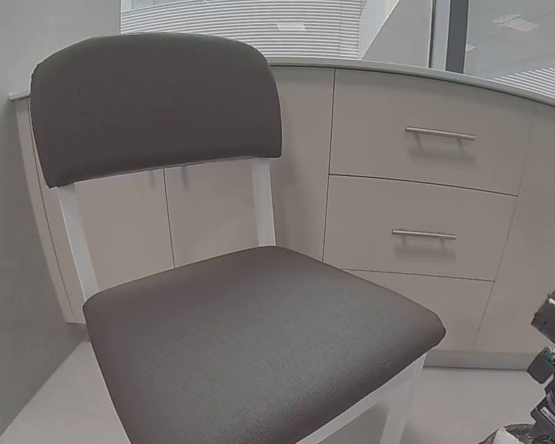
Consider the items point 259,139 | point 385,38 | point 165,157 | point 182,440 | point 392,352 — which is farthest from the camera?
point 385,38

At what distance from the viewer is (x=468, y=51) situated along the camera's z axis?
104.3cm

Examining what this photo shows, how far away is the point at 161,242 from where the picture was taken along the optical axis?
0.830 meters

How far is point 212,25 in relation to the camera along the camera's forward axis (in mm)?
1157

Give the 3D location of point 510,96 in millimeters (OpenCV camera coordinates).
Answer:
(491, -298, 640)

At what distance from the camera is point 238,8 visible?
1.129 metres

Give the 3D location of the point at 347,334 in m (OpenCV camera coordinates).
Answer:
(0.075, 0.117, 0.337)

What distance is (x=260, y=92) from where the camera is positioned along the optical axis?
0.576 meters

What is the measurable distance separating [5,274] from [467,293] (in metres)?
1.192

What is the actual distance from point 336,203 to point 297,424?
576mm

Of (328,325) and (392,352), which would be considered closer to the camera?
(392,352)

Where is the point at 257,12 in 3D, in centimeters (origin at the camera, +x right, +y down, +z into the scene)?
(-7.0, -73.4, 112.4)

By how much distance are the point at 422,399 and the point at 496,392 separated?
25.4 centimetres

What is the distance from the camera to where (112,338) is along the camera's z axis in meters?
0.331

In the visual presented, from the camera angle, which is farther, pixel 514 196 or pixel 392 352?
pixel 514 196

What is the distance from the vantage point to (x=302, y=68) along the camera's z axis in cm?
68.7

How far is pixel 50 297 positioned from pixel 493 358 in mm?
1393

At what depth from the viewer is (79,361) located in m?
0.922

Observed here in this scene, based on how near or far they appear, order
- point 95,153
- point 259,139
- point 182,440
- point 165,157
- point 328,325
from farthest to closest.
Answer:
point 259,139 > point 165,157 > point 95,153 > point 328,325 > point 182,440

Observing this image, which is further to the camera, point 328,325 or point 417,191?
point 417,191

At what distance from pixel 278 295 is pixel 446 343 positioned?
66.2cm

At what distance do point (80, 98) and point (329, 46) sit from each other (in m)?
0.938

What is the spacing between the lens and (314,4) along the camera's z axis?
109.3 centimetres
